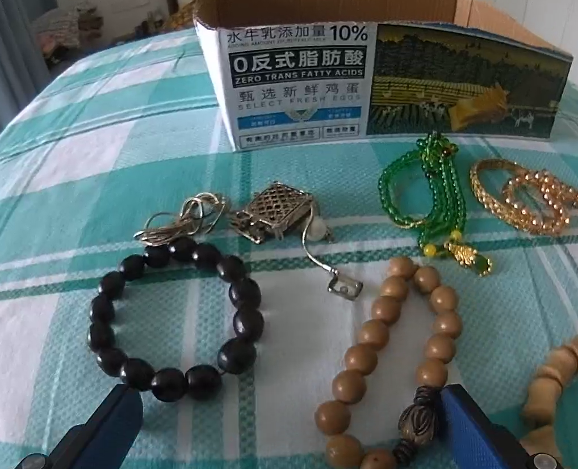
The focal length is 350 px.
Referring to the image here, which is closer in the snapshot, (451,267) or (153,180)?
(451,267)

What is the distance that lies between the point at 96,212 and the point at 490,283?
21.1 cm

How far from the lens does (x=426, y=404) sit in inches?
3.81

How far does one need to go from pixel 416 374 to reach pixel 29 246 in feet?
0.697

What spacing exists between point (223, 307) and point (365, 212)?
85 millimetres

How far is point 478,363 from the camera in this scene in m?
0.113

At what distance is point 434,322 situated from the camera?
12.4cm

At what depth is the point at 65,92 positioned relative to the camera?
376 mm

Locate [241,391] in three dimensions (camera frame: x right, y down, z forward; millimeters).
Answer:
(-16, 53, 110)

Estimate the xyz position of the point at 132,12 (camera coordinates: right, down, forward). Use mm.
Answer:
(-1030, -1562, 1865)

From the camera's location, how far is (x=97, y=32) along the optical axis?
1794mm

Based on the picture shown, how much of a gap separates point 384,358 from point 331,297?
0.033 metres

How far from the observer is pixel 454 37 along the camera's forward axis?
0.576 feet

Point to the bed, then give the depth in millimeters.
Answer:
(6, 367), 113 millimeters

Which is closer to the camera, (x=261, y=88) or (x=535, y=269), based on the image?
(x=535, y=269)

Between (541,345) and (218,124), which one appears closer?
(541,345)

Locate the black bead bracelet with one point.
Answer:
(176, 321)

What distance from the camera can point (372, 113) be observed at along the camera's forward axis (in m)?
0.213

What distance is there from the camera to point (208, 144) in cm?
22.6
